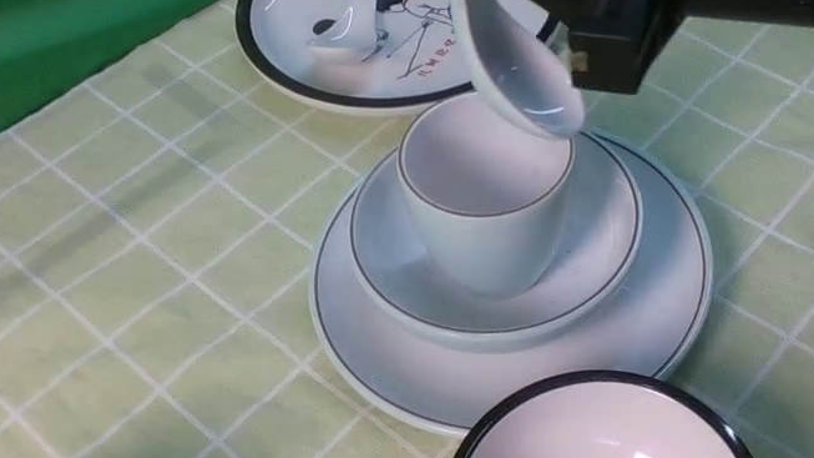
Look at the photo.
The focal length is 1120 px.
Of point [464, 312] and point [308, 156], point [308, 156] is lower.
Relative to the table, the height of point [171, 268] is 0cm.
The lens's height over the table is 42cm.
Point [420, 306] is 4cm above the table.
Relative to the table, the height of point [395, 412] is 2cm.
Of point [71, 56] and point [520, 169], point [520, 169] is higher.
